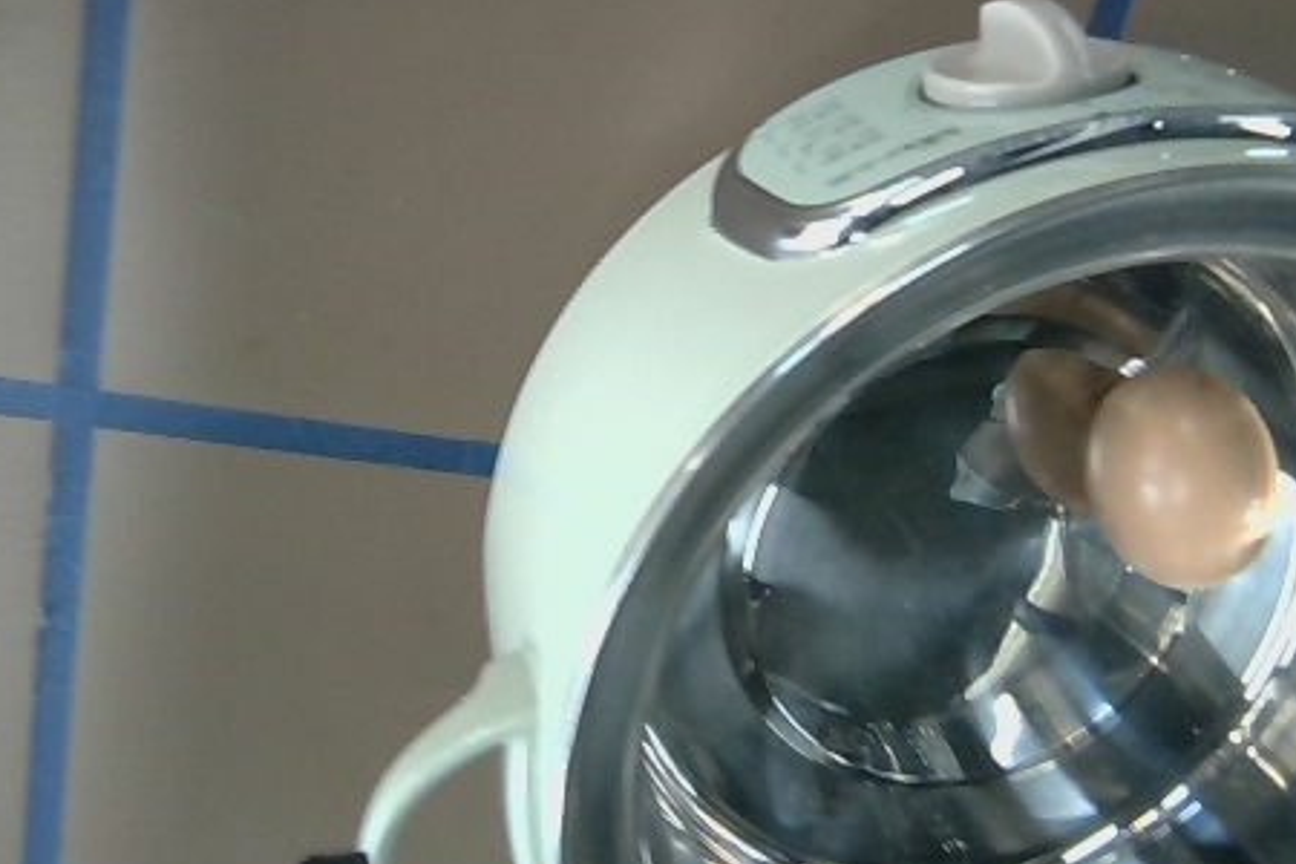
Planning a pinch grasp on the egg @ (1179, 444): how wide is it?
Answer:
Close to 40 mm.
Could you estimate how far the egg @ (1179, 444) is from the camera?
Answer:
It's about 295 mm away.
